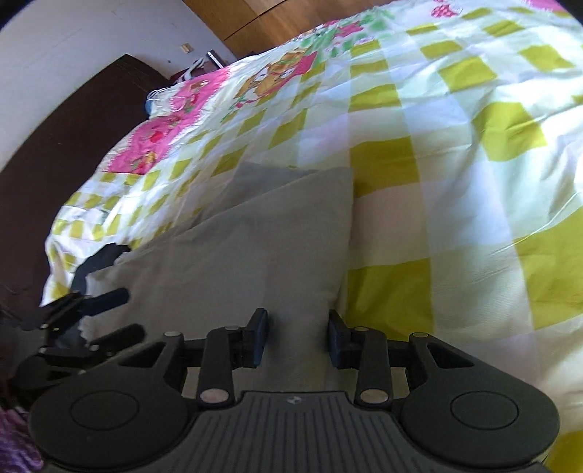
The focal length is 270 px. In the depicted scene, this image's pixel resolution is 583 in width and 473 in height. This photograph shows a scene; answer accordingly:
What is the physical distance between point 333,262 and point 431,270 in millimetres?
55

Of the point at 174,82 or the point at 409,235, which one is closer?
the point at 409,235

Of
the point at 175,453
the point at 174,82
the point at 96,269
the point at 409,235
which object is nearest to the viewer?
the point at 175,453

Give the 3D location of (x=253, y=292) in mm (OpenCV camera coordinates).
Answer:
(-25, 24, 163)

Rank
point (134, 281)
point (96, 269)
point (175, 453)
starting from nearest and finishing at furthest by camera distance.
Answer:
point (175, 453) < point (134, 281) < point (96, 269)

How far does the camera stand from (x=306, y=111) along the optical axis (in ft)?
1.019

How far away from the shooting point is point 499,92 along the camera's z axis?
5.92 inches

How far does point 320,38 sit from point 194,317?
0.841 meters

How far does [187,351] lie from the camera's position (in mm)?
85

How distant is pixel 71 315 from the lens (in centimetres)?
20.6

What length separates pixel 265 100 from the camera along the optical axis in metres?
0.478

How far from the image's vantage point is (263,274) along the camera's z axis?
0.165m

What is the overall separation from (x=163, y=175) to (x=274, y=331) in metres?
0.575

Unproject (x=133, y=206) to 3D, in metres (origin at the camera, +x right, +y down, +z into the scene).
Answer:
(-0.396, -0.116, 0.580)

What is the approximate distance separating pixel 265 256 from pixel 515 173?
0.174 metres

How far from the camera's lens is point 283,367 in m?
0.123

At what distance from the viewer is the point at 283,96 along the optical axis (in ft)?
1.395

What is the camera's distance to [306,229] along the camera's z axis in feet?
0.541

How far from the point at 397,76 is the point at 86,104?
1.385 meters

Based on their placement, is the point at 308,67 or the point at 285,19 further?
the point at 285,19

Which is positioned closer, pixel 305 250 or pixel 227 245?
pixel 305 250

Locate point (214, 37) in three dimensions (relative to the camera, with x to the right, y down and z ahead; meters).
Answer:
(-0.683, -1.839, 1.699)

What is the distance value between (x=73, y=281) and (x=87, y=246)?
23.5 centimetres
